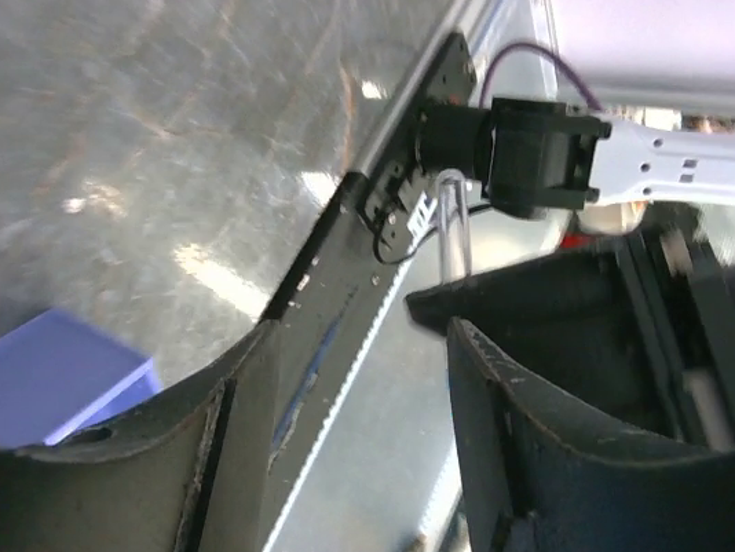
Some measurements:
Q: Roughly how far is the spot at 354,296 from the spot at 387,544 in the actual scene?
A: That's roughly 37.2 cm.
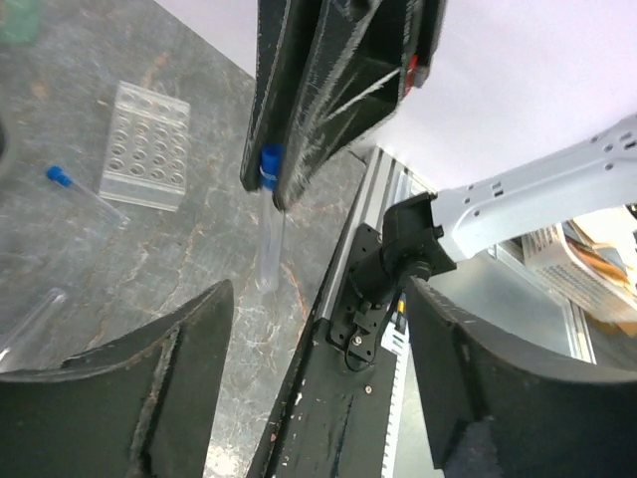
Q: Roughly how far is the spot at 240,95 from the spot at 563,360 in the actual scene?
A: That's roughly 58.0 cm.
